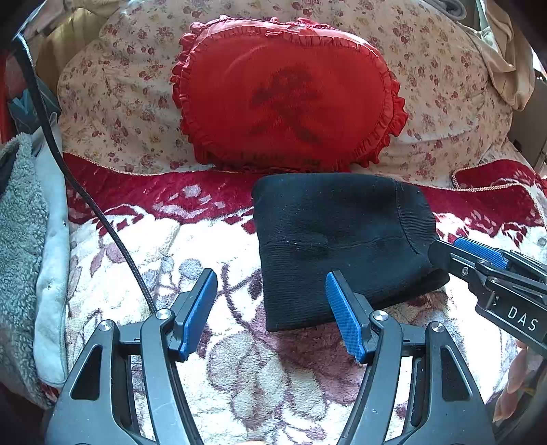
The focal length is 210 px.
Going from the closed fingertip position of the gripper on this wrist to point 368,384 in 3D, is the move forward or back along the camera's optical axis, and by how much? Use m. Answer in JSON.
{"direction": "back", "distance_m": 0.087}

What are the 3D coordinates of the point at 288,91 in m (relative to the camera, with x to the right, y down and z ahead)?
(0.026, -0.195, 0.264)

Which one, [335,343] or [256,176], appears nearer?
[335,343]

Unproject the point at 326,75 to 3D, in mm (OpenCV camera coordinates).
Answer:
(83, -224, 251)

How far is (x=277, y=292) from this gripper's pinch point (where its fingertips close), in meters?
0.02

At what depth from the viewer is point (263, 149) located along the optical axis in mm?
321

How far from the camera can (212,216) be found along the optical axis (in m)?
0.25

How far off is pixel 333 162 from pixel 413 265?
0.800 feet

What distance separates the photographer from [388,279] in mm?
145

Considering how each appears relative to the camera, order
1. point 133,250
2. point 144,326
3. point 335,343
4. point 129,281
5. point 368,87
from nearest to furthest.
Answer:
point 144,326 → point 335,343 → point 129,281 → point 133,250 → point 368,87

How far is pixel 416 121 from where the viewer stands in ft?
1.20

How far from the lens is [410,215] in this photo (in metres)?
0.20

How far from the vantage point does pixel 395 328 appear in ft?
0.21

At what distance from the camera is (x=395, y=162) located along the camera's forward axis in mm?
408

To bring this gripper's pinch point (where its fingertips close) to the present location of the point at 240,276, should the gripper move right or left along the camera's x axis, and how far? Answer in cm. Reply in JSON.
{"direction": "left", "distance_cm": 3.0}

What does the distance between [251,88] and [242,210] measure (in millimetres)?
181

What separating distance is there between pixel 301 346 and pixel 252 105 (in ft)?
1.01

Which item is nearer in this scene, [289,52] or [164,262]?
[164,262]

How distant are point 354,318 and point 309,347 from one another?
0.10 m

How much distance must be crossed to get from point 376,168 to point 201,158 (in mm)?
364

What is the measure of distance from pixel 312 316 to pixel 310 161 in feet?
0.88

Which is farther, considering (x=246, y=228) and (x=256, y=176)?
(x=256, y=176)

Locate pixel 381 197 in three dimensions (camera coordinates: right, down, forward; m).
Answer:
(0.116, -0.029, 0.200)

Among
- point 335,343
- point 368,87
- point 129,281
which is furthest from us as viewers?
point 368,87

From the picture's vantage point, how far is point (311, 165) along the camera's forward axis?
1.125 feet

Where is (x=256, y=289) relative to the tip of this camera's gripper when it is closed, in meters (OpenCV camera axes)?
(-0.014, 0.027, 0.062)

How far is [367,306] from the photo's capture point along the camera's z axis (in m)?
0.08
